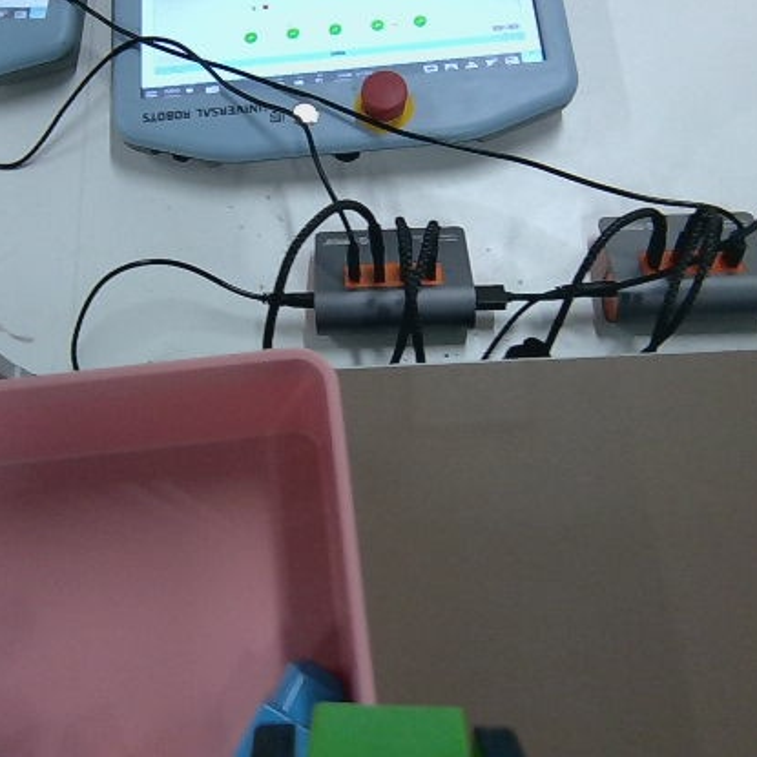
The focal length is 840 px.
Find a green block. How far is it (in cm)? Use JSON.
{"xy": [347, 730], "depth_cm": 16.9}
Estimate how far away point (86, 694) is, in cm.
35.6
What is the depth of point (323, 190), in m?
0.555
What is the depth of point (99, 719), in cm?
35.3
